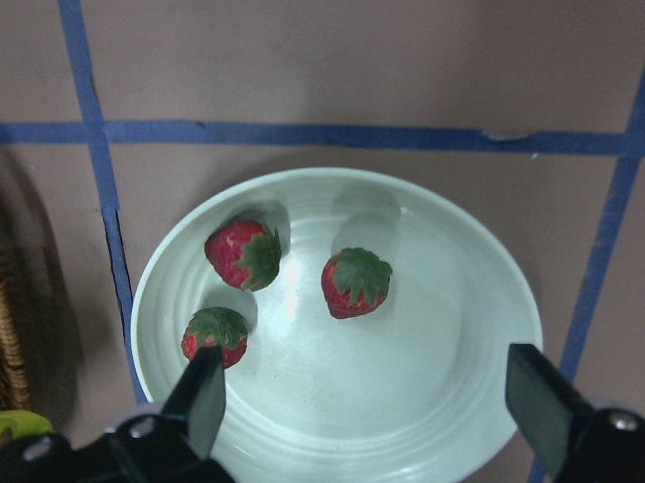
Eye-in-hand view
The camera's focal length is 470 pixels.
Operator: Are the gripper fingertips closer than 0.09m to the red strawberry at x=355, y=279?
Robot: Yes.
